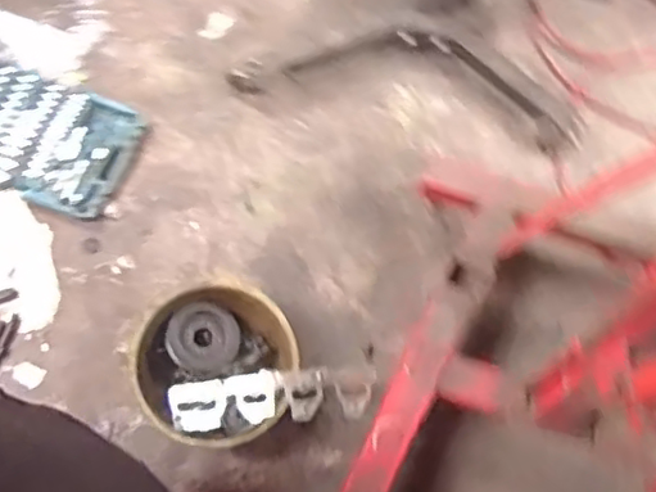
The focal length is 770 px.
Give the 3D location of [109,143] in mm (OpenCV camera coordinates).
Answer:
(-483, -227, 1691)

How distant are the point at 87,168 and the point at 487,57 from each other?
92.8 centimetres

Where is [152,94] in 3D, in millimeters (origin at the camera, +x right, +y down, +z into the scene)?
(-412, -355, 1789)

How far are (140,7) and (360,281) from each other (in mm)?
852

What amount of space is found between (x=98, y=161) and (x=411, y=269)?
2.362 ft

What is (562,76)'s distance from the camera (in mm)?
1969

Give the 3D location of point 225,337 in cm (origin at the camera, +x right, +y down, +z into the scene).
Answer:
(-20.5, 18.2, 153.3)

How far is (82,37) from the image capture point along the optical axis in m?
1.824

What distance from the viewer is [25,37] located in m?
1.784

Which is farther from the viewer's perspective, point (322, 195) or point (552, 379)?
point (322, 195)

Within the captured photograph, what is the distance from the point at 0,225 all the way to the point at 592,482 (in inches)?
51.63

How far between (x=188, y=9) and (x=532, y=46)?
34.26 inches

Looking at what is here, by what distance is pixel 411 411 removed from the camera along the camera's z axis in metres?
1.402

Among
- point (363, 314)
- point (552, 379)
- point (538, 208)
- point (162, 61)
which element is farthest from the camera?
point (162, 61)

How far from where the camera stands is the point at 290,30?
182.2 centimetres

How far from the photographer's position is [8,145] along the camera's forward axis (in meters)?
1.671

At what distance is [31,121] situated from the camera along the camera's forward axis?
5.583 feet

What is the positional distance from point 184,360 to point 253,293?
192 millimetres

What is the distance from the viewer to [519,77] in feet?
5.648

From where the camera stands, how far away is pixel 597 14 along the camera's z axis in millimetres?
1894

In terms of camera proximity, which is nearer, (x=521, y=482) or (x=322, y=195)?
(x=521, y=482)

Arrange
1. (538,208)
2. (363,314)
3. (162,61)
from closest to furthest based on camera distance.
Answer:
(538,208), (363,314), (162,61)

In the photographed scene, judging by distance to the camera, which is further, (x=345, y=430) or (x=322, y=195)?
(x=322, y=195)
